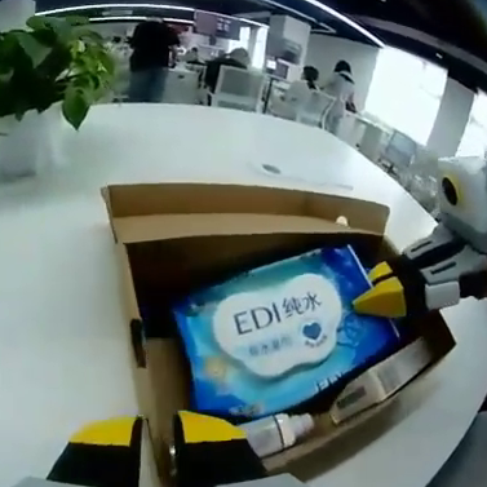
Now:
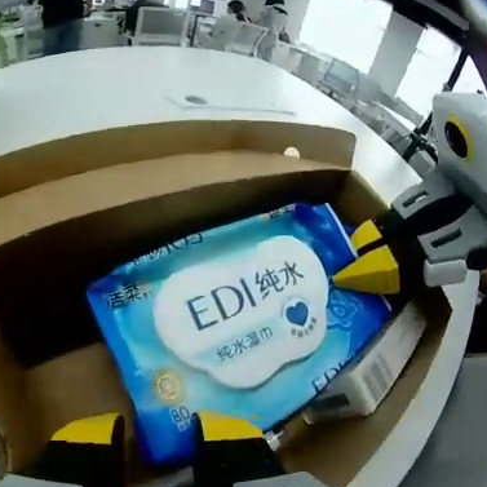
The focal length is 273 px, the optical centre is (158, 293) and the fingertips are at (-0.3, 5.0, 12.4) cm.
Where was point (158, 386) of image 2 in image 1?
[208, 367]
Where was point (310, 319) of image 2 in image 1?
[322, 336]
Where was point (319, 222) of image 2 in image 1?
[342, 261]
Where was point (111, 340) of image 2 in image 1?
[183, 334]
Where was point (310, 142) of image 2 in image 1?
[356, 213]
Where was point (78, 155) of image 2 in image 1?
[185, 198]
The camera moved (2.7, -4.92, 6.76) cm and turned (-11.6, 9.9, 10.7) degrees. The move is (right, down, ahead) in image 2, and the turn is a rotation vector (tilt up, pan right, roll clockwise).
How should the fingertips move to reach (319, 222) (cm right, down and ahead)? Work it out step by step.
In image 1: (342, 261)
Lens distortion: too large to triangulate
Depth by eye ≈ 15.7 cm
Right of the camera ≈ 10.9 cm
Down from the camera ≈ -4.8 cm
Offset = (right, down, depth) - fingertips = (10.9, -4.8, 15.7) - (-0.3, 5.0, 12.4) = (11.2, -9.8, 3.3) cm
Would the fingertips close on that exact spot? no
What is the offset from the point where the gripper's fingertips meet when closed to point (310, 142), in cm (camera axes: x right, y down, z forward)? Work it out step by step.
In image 1: (356, 213)
Lens distortion: too large to triangulate
Depth by eye ≈ 21.1 cm
Right of the camera ≈ 15.2 cm
Down from the camera ≈ -15.1 cm
Offset = (right, down, depth) - fingertips = (15.2, -15.1, 21.1) - (-0.3, 5.0, 12.4) = (15.5, -20.1, 8.7) cm
Would the fingertips close on that exact spot? no
